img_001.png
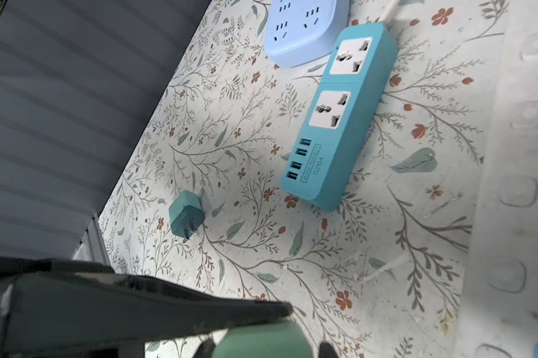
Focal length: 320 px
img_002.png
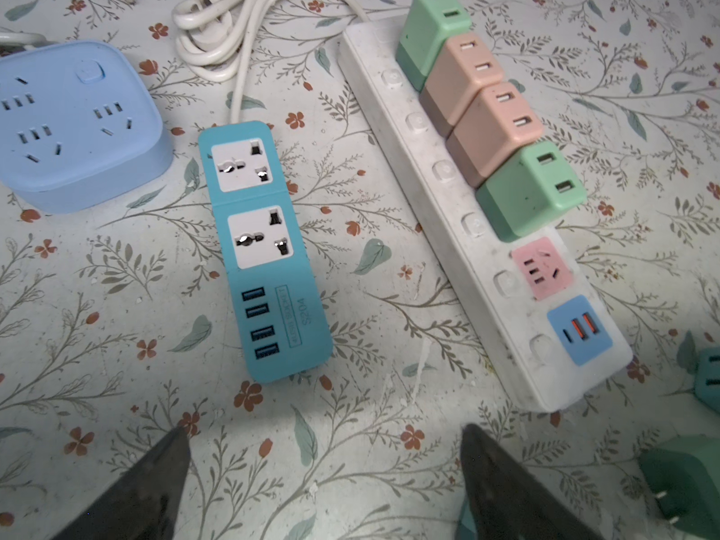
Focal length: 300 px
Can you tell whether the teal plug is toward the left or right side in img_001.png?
left
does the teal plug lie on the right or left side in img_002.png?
right
